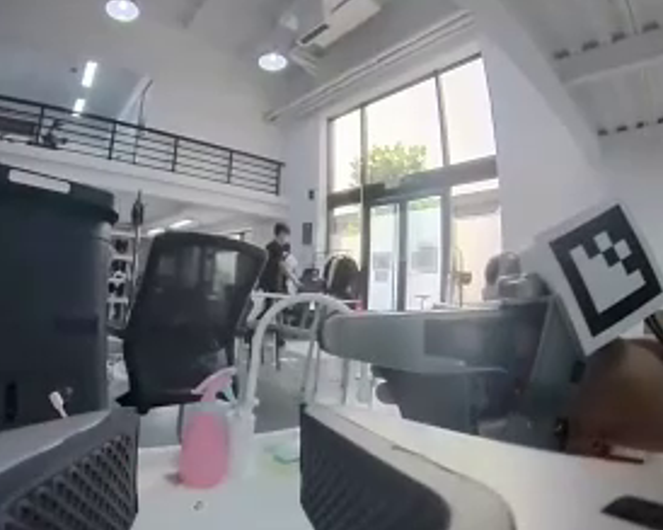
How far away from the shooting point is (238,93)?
6.699 metres

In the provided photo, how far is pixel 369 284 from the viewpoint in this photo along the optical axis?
649.5 centimetres

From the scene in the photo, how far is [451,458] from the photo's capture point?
0.273 feet

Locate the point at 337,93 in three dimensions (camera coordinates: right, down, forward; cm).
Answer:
(23.1, -320.8, 655.0)

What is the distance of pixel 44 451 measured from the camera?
0.065 metres

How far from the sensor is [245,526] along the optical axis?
51.1 centimetres

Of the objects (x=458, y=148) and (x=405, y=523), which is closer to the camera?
(x=405, y=523)

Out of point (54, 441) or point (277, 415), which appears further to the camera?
point (277, 415)

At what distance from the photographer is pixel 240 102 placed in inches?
266.66

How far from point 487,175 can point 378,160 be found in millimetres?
1961

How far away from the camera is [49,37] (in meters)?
4.072

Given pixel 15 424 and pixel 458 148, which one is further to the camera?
pixel 458 148

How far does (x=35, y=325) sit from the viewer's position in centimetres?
57.7

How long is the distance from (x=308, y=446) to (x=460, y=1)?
2.347m

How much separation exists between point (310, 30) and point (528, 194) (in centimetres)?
383.3

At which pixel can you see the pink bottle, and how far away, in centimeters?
[204,436], 57.4 centimeters

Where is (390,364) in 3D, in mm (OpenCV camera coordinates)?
(35, 56, 213)

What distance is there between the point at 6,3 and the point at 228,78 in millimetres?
4362
